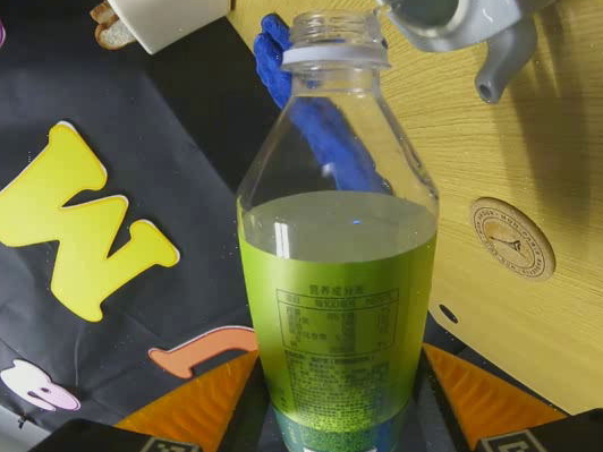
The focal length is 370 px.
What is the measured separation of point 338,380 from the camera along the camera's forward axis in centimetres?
9.7

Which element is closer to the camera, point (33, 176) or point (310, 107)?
point (310, 107)

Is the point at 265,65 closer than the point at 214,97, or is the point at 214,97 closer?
the point at 265,65

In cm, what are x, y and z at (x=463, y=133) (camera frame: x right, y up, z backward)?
(12.3, 8.0, -24.9)

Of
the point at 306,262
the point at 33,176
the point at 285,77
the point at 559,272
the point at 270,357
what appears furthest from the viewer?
the point at 33,176

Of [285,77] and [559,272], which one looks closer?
[559,272]

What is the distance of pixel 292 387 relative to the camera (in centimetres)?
10.5

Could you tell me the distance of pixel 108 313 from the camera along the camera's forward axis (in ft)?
2.123

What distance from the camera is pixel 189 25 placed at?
15.40 inches

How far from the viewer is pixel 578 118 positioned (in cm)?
13.8

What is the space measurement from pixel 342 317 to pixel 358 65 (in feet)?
0.241

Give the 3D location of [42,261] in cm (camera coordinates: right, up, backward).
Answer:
(-51.2, -8.6, -57.8)

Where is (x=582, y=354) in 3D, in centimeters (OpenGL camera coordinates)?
(29.2, -16.3, -27.7)

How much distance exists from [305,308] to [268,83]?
1.505 feet

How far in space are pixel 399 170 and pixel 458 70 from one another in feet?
0.563

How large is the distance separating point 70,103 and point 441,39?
0.617 metres

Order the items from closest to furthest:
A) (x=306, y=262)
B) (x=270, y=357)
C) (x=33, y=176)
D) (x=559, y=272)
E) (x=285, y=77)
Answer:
(x=306, y=262)
(x=270, y=357)
(x=559, y=272)
(x=285, y=77)
(x=33, y=176)

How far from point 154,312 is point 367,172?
692 millimetres

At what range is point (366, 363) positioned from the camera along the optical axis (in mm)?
95

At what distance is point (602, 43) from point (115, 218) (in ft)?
2.208

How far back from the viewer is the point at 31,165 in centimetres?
51.0

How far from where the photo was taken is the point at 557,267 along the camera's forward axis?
0.794 feet

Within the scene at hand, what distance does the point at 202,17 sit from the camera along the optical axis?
38.8 cm
